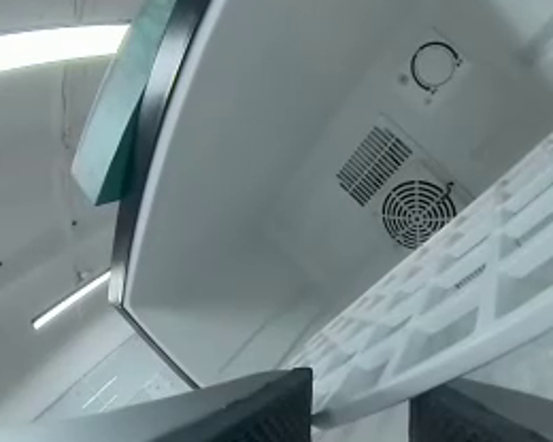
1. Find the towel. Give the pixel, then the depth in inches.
I can't tell, because I don't see any towel.
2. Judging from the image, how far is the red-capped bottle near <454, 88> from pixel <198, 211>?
I'd need a view that shows the red-capped bottle, and this one doesn't.
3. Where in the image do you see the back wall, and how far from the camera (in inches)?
<392, 49>, 10.2 inches
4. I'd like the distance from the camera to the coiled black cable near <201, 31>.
No coiled black cable in view, so I can't say.
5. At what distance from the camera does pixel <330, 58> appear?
Looks like 8.5 inches.
